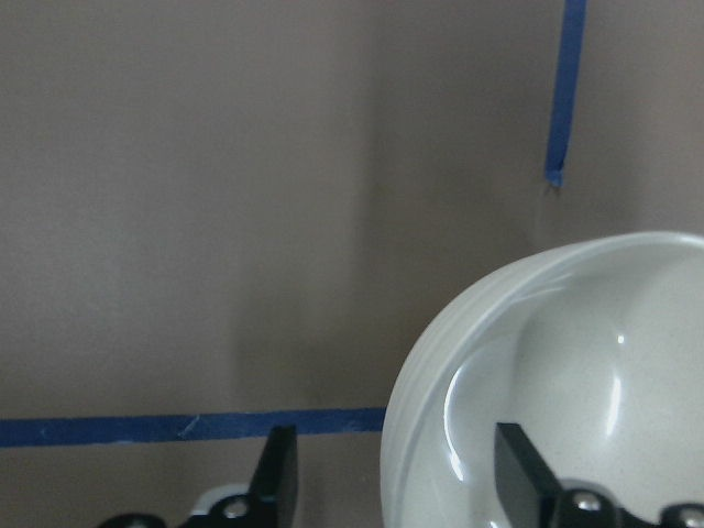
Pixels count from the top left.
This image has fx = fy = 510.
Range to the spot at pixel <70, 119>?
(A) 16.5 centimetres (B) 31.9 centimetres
A
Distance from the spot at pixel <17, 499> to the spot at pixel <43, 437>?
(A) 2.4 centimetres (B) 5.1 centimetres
A
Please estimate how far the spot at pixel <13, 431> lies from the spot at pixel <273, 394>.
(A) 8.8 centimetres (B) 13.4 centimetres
A
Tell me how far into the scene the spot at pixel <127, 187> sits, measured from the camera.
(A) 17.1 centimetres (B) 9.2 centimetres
A
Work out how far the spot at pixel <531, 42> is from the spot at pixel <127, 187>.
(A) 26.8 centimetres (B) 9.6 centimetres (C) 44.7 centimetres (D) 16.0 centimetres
D
